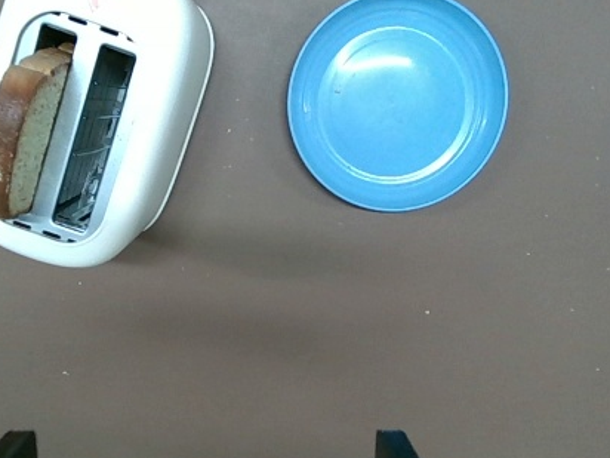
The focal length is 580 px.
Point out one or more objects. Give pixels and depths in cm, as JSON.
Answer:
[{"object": "toaster", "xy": [153, 42], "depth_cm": 36.9}]

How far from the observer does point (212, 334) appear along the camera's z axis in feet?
1.917

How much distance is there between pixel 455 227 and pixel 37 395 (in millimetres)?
465

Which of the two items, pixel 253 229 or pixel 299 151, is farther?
pixel 253 229

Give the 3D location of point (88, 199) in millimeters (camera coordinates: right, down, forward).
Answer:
(-170, -23, 435)

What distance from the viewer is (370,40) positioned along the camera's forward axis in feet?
1.736

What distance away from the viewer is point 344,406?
613 mm

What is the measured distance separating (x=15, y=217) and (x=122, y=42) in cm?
13.5

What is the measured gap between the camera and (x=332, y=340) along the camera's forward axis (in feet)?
1.956

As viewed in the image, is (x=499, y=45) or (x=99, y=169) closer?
(x=99, y=169)

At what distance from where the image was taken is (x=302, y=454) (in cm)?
62.1

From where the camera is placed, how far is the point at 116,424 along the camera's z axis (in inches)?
23.48

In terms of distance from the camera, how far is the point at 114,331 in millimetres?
575

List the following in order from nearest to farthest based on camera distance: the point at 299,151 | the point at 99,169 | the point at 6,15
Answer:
the point at 6,15
the point at 99,169
the point at 299,151

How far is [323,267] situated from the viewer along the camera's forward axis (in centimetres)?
58.0

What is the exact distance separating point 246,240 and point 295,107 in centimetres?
13.8

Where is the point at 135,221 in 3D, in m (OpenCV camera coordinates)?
(-0.124, -0.005, 0.408)

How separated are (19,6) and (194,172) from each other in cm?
22.8
